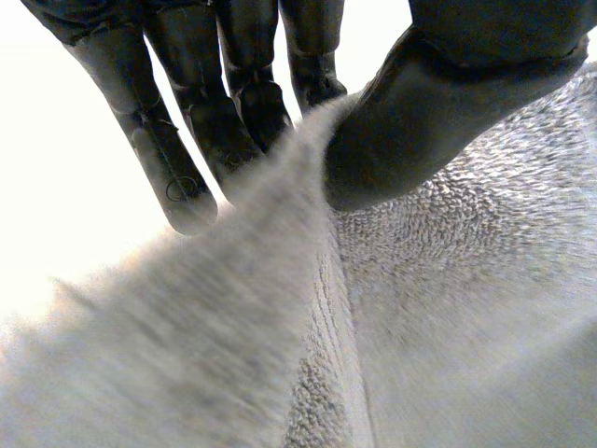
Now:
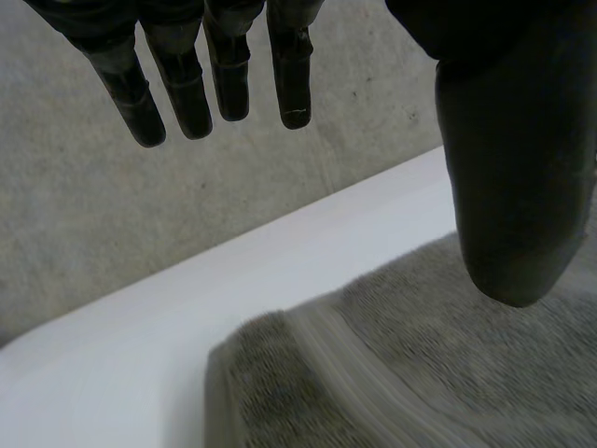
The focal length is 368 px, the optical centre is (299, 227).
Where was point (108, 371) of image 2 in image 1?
out of view
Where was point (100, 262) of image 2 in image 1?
out of view
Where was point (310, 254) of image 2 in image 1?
out of view
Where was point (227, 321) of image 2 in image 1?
out of view
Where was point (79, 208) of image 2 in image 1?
out of view
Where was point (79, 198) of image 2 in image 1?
out of view
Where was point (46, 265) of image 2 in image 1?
out of view
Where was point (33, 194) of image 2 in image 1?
out of view
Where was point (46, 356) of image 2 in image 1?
out of view
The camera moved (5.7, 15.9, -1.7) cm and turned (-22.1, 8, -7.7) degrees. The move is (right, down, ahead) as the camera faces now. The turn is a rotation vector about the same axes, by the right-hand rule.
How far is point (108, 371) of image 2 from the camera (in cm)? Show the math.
In image 1: out of view, so can't triangulate
Estimated depth ~ 37.0 cm
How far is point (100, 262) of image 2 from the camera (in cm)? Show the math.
In image 1: out of view, so can't triangulate
Estimated depth ~ 54.8 cm
